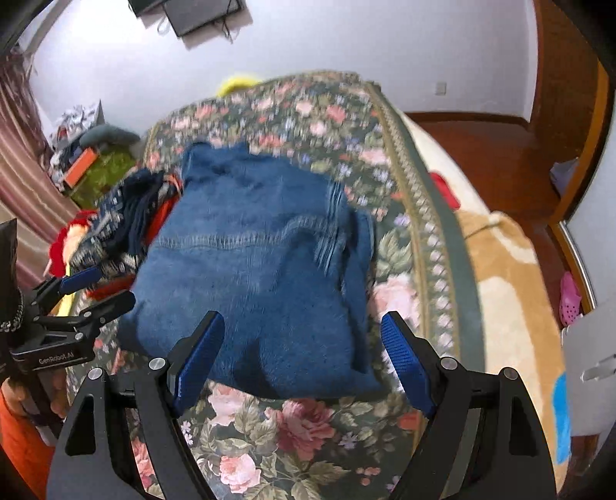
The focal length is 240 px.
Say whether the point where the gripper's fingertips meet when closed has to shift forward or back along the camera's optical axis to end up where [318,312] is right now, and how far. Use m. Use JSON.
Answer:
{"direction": "forward", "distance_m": 0.029}

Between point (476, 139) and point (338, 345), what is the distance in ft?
5.226

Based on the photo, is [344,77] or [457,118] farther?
[457,118]

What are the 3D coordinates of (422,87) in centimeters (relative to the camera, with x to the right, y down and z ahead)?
(74.7, -103.5, 104.7)

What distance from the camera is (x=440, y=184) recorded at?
0.319 metres

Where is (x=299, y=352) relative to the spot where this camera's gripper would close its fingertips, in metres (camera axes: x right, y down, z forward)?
(-0.002, 0.025, 0.010)

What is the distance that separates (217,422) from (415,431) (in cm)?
16.4

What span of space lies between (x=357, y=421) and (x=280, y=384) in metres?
0.080

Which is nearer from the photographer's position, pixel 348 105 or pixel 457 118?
pixel 348 105

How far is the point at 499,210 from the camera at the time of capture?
30.13 inches

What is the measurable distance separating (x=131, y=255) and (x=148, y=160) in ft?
1.307

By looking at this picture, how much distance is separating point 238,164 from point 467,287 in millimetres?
291

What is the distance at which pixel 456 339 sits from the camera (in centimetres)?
16.8

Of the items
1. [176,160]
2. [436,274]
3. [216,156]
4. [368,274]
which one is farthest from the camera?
[176,160]

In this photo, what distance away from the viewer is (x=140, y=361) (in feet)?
0.672

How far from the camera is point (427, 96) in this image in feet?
3.604

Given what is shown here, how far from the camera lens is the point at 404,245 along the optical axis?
0.790 ft

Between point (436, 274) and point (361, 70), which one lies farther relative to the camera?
point (361, 70)

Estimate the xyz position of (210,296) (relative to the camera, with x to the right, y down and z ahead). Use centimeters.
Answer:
(-7.0, 3.2, 17.2)

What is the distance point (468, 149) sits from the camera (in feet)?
3.309

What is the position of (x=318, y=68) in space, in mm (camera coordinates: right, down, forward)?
(94, -1043, 1021)

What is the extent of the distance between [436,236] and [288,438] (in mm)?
244

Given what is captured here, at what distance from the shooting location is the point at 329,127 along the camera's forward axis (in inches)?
17.14

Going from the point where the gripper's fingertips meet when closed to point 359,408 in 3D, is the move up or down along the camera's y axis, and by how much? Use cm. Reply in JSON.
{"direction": "down", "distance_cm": 8.9}

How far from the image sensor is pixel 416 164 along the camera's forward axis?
1.112 feet

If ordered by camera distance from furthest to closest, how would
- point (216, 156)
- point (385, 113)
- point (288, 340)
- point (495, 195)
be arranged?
point (495, 195), point (385, 113), point (216, 156), point (288, 340)

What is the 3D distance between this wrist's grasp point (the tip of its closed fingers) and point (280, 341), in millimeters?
29
